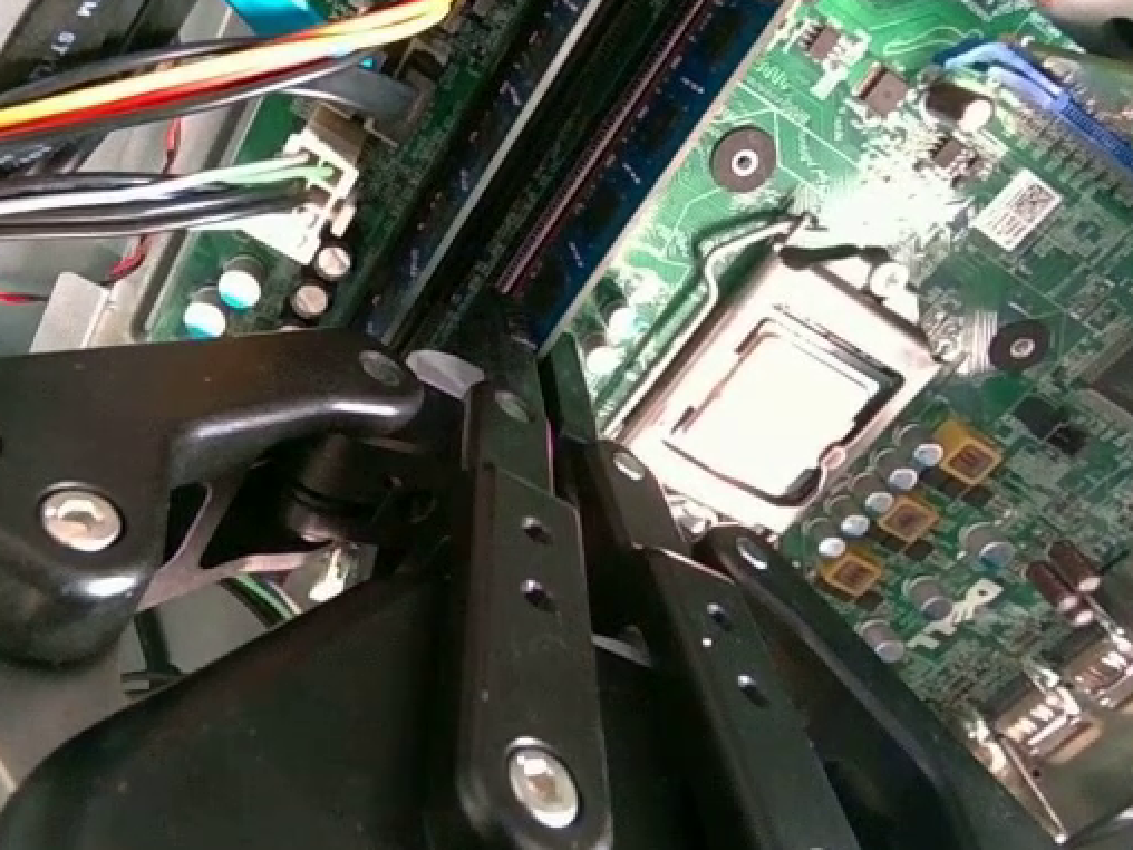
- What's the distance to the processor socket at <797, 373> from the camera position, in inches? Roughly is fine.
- Roughly 7 inches from the viewpoint.
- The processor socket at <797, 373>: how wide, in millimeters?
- 56 millimeters, roughly.
